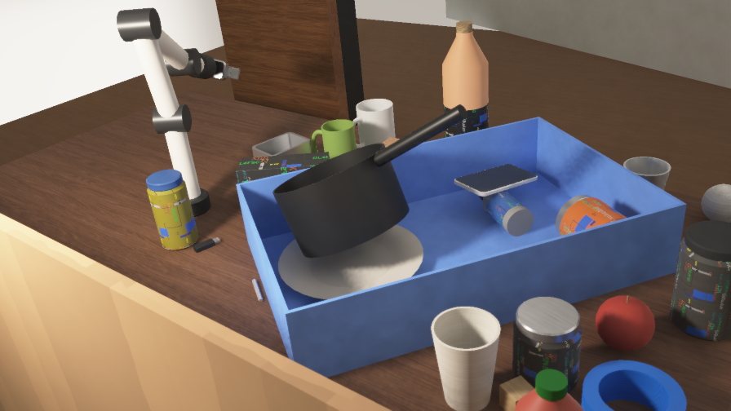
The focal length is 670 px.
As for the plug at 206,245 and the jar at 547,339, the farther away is the plug.
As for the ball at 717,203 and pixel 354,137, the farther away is pixel 354,137.
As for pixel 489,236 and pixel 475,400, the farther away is pixel 489,236.
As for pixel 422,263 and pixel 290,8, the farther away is pixel 290,8.
